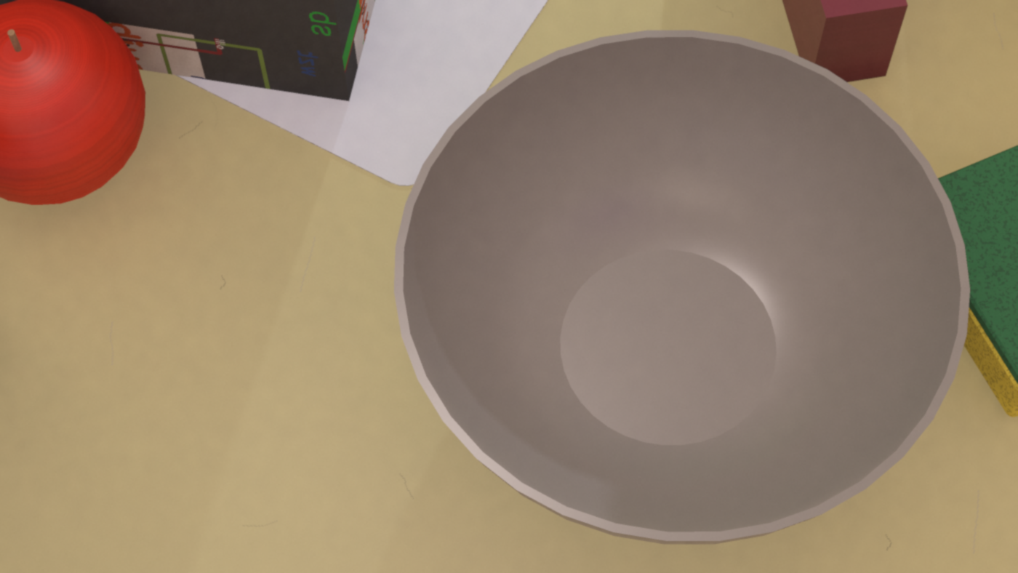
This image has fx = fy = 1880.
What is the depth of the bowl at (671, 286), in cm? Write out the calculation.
Real size ≈ 19.0 cm
Opposite edges: (394, 291), (968, 282)
Size in pixels = √((968 - 394)² + (291 - 282)²) = 574 px
Depth = focal length · real size / size in pixels = 1880 · 19.0 / 574 = 62.2 cm
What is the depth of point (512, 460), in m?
0.629
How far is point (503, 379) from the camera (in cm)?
66.2
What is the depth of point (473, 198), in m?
0.669
